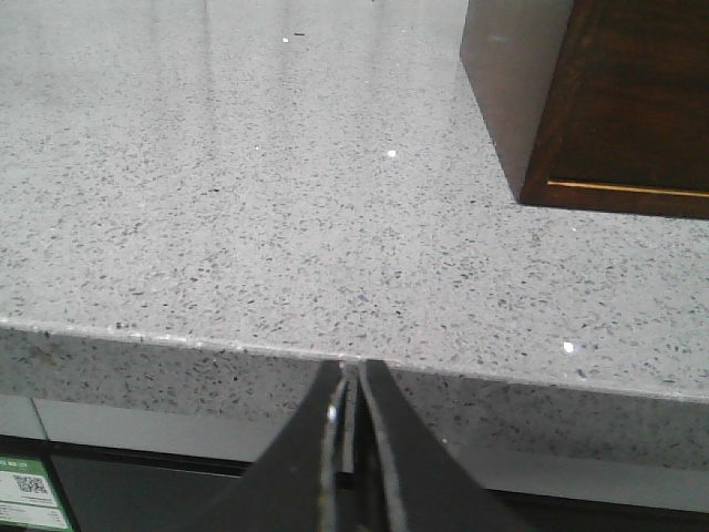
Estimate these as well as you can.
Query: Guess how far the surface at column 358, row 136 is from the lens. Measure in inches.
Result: Around 13.1 in
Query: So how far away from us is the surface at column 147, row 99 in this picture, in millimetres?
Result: Around 364 mm
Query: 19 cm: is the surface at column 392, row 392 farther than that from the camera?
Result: No
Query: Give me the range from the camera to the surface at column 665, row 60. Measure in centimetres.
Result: Around 23.2 cm
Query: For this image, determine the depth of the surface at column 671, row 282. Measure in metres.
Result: Around 0.228 m
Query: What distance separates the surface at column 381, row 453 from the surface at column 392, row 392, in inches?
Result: Around 0.7 in
